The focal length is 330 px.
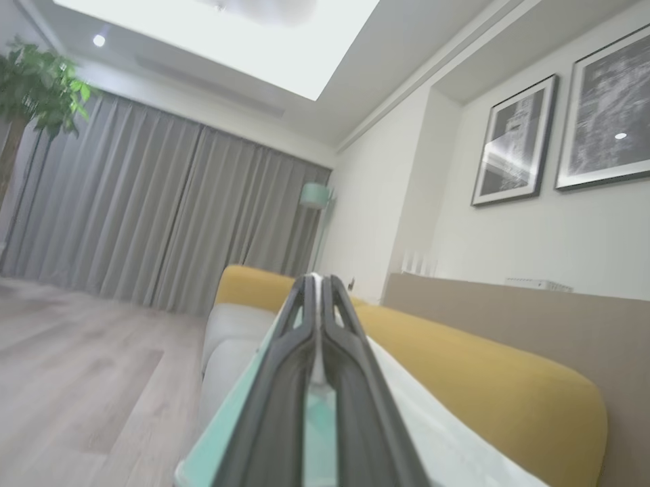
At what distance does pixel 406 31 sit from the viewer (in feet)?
7.278

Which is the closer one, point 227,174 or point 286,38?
point 286,38

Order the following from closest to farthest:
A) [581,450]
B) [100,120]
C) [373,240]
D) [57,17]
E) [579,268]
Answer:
1. [581,450]
2. [579,268]
3. [373,240]
4. [57,17]
5. [100,120]

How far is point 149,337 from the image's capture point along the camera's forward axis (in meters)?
2.386

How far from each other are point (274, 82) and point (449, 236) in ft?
7.120

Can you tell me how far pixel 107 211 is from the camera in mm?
3314

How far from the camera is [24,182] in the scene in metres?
3.074

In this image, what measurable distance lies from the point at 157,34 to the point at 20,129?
1358mm

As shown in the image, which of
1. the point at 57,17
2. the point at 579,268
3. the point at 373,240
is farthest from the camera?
the point at 57,17

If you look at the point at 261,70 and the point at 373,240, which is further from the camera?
the point at 261,70

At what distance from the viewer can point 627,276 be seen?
1.104 meters

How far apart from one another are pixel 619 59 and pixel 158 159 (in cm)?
366.7

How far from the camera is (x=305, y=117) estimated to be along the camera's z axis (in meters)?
3.597

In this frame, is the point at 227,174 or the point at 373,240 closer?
the point at 373,240

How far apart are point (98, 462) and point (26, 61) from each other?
2945 mm

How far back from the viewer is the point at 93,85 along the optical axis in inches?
128.27

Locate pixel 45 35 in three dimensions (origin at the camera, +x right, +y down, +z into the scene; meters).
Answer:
(-2.545, -1.907, 2.880)

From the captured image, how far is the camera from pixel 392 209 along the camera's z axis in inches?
89.98

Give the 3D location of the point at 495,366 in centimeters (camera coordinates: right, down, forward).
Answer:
(43.7, 31.5, 83.4)

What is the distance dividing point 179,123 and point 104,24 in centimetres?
104.1

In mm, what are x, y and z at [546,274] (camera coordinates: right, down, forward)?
(931, 130, 1393)

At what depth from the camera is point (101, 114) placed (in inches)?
131.42

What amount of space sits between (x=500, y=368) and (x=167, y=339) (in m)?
2.326
